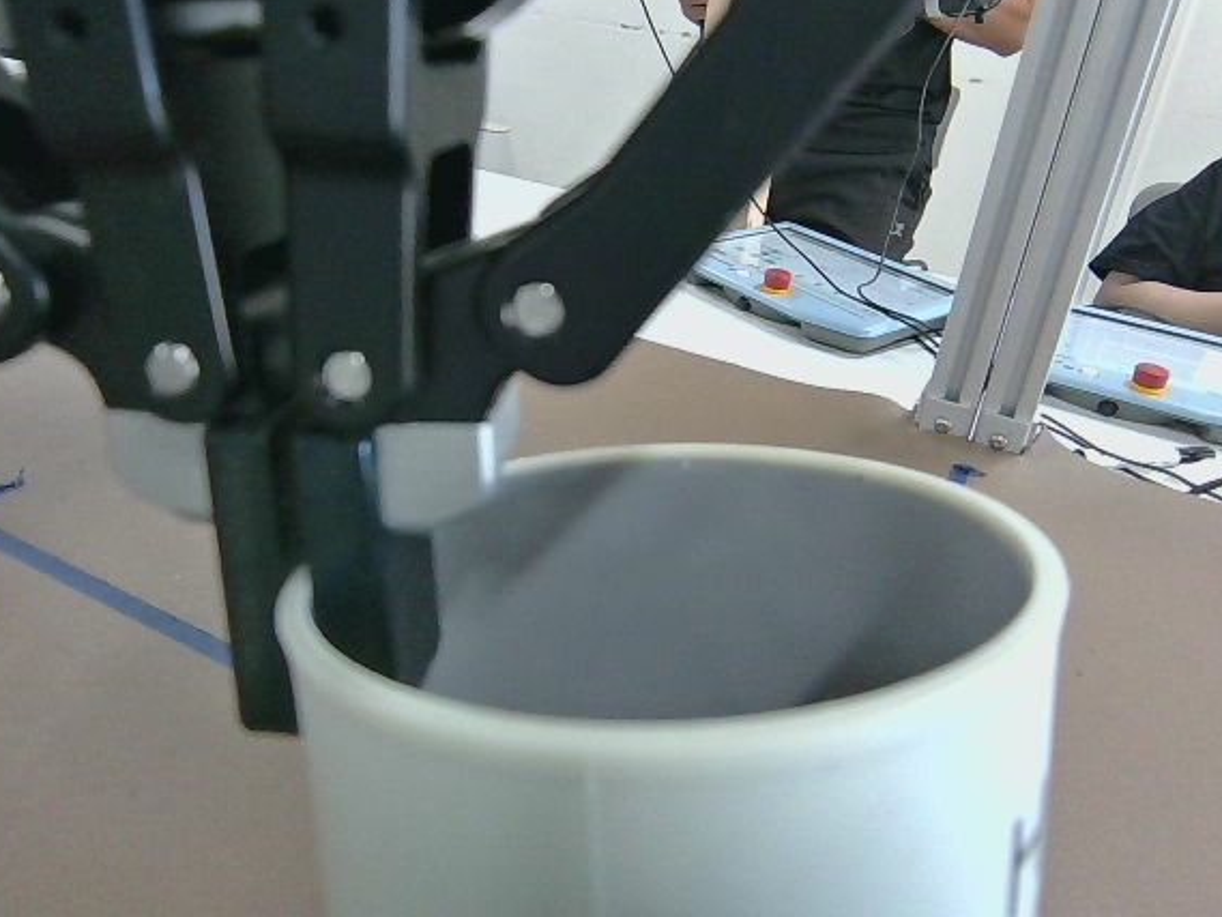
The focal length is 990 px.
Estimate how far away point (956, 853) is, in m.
0.083
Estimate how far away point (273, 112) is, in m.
0.089
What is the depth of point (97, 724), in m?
0.350
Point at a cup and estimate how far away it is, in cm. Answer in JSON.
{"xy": [739, 681], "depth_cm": 15.0}
